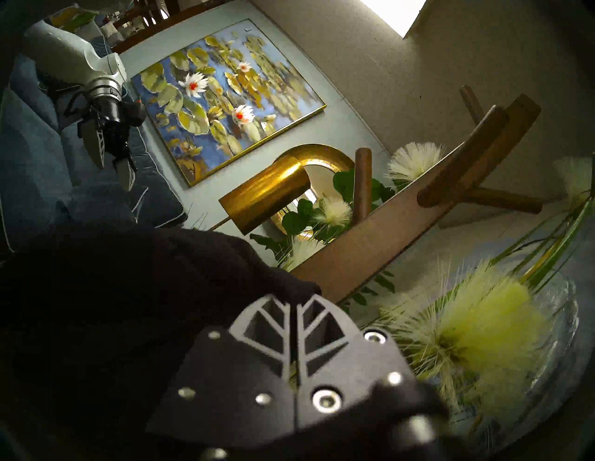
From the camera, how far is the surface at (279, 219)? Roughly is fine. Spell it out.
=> One hundred forty-five centimetres.
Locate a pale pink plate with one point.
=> Pale pink plate not visible.
